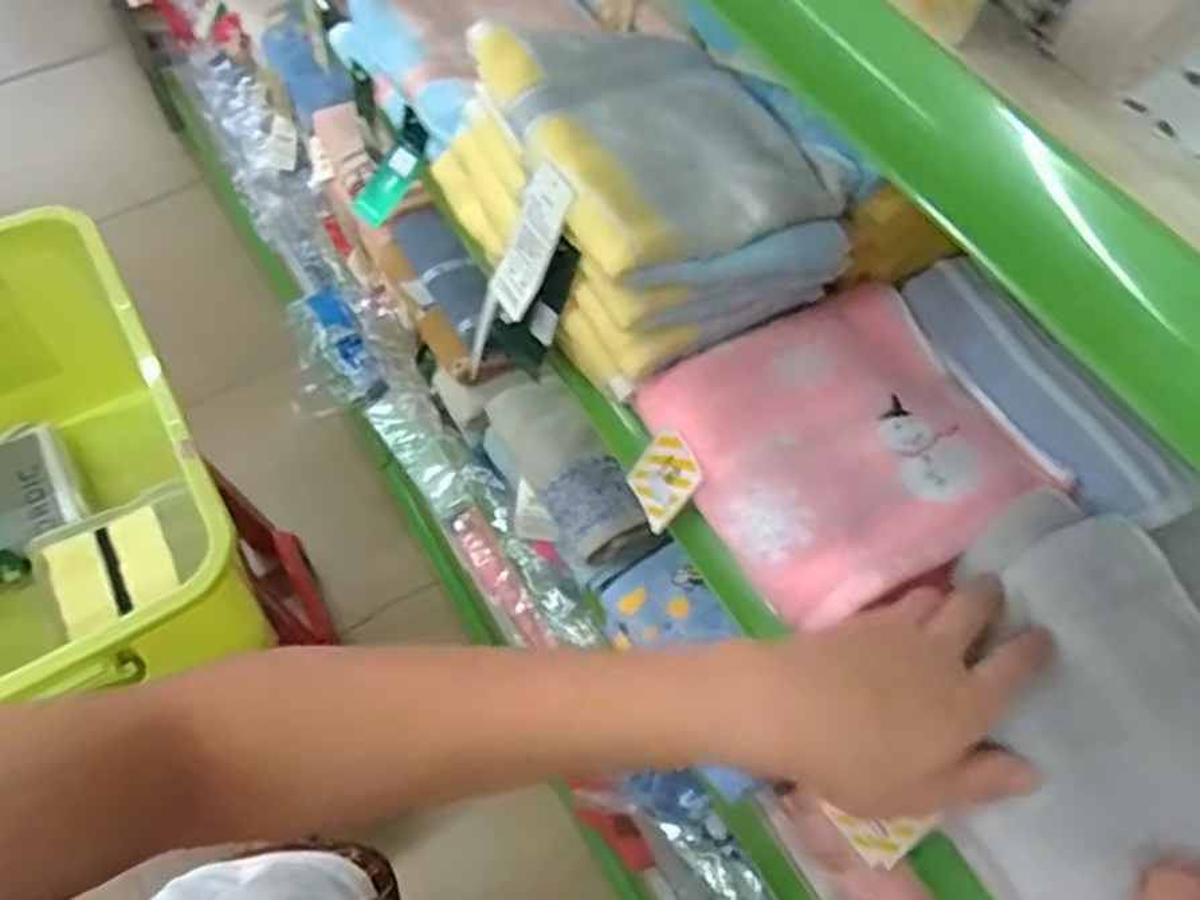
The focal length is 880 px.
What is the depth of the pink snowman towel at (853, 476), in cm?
50.5
